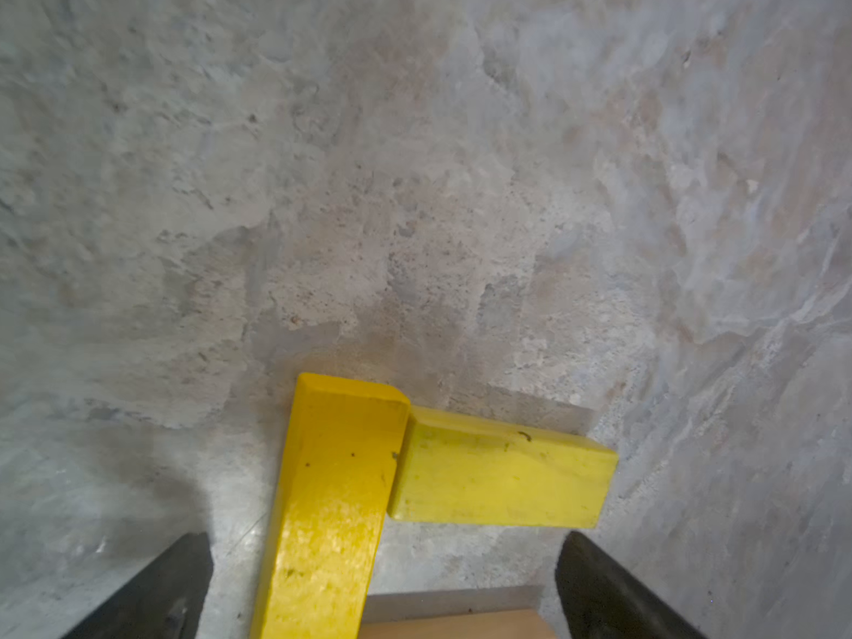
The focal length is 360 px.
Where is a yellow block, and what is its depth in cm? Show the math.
Location: (348, 418)
Edges: (273, 507), (381, 528)
Span in the image = sqrt((381 - 273)**2 + (528 - 507)**2) = 110 px
Physical span ~ 3.0 cm
Depth = focal length * physical span / span in the image = 360 * 3.0 / 110 = 9.8 cm
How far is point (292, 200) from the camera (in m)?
0.090
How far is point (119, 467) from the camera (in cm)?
8.7
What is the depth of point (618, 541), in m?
0.164
